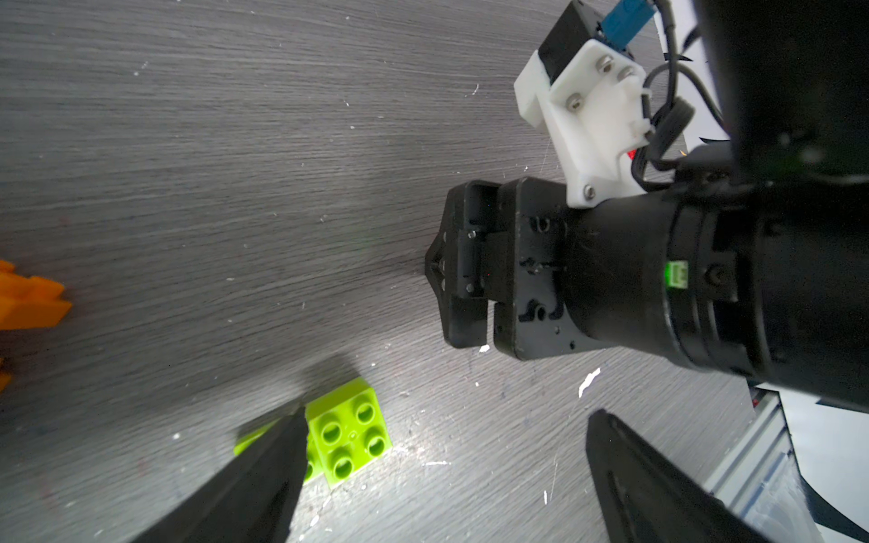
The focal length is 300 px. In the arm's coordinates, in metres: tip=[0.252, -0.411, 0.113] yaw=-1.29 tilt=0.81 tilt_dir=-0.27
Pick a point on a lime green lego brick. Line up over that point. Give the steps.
Lime green lego brick: pixel (350, 435)
Where the gripper would land: (377, 394)
Gap right in the picture ≈ -0.012 m
Gap up in the picture ≈ -0.016 m
Picture right, in the arm's axes = (cos(yaw), sin(yaw)) = (cos(-1.29), sin(-1.29)) = (0.277, -0.961)
Picture up, in the arm's axes = (-sin(yaw), cos(yaw)) = (0.961, 0.277)
Move = gap right · picture right + gap up · picture up = -0.012 · (0.277, -0.961) + (-0.016) · (0.961, 0.277) = (-0.019, 0.007) m
Target = tip + move = (0.252, -0.411) + (-0.019, 0.007) = (0.233, -0.404) m
Distance to move = √((-0.019)² + 0.007²) = 0.02025 m
Lined up before the move (within 0.02 m)? 0.02025 ≥ 0.02, so no
